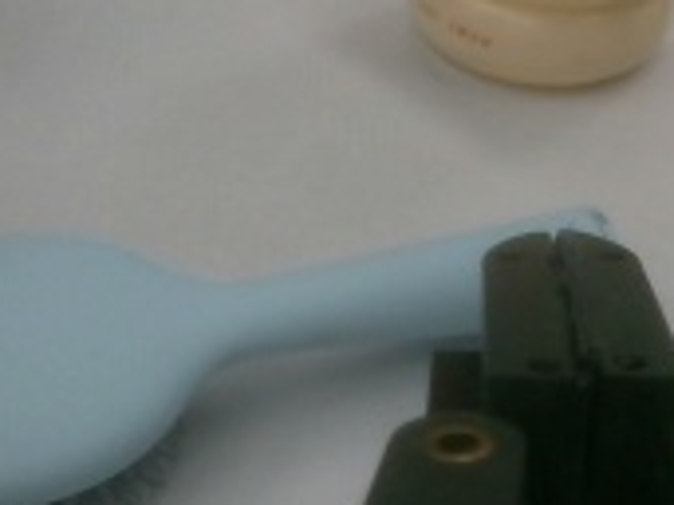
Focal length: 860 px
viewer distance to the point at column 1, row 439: 17.0 centimetres
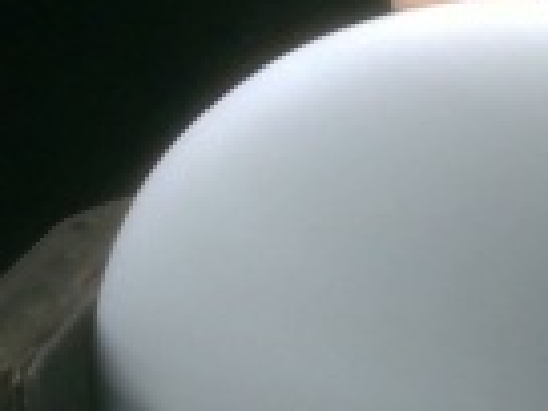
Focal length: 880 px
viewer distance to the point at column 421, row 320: 6.5 centimetres
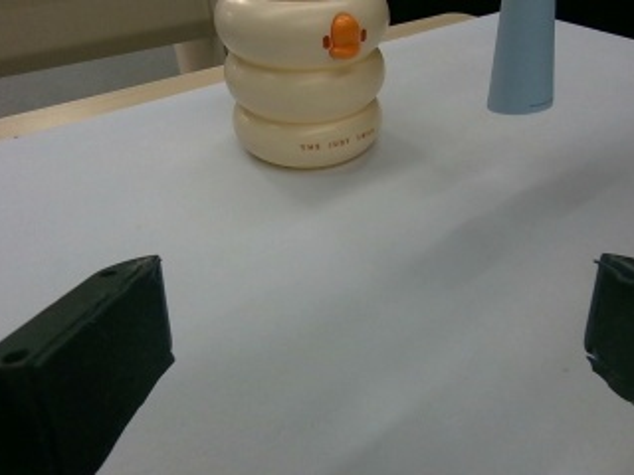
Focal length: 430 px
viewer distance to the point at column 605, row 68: 40.5 centimetres
